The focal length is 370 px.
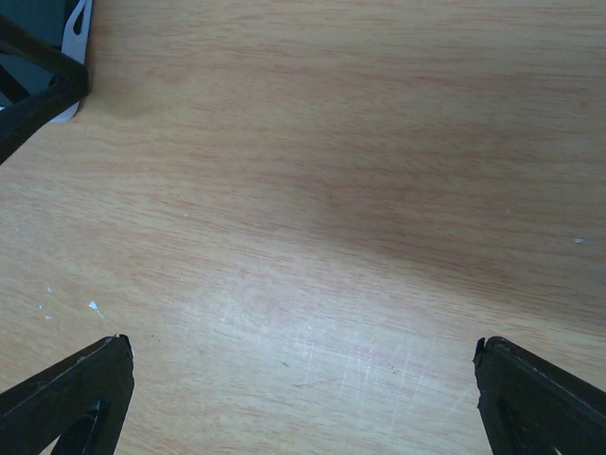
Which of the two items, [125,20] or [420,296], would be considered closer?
[420,296]

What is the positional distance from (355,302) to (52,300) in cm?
17.5

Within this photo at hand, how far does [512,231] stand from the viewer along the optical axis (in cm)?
13.3

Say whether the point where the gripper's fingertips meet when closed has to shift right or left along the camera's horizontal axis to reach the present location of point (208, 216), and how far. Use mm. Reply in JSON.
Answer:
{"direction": "left", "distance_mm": 43}

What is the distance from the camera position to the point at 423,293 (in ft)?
0.476

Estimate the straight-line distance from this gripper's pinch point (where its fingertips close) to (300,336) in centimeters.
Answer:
7.0

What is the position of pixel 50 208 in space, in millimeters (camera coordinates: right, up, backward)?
(-139, 9, -206)

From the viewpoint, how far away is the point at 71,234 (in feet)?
0.665

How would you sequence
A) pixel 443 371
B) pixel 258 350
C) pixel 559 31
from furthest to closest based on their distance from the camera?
pixel 258 350, pixel 443 371, pixel 559 31

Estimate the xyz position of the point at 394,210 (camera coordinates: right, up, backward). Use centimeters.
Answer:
(3.7, 0.5, -14.6)

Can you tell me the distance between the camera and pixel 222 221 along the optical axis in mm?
171

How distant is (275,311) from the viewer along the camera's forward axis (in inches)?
6.56

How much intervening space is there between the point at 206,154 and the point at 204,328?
8.3 centimetres

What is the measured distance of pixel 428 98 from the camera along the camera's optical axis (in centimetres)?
13.9

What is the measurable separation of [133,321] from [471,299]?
0.163 metres

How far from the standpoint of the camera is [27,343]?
0.727ft

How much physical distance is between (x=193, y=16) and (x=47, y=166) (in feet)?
0.382

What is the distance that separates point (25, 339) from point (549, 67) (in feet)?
0.970

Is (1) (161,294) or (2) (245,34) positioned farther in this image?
(1) (161,294)

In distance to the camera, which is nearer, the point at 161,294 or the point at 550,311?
the point at 550,311

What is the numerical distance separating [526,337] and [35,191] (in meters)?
0.252

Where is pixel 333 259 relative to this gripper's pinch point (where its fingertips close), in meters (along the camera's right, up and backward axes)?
(0.013, 0.019, -0.060)

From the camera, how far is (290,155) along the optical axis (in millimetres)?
158

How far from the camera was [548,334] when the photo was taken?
0.434 ft

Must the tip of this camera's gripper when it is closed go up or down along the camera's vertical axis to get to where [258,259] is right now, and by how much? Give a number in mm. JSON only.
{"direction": "up", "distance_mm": 18}

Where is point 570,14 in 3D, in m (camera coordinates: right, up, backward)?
(0.090, 0.070, -0.122)

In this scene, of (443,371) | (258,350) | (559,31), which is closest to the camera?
(559,31)
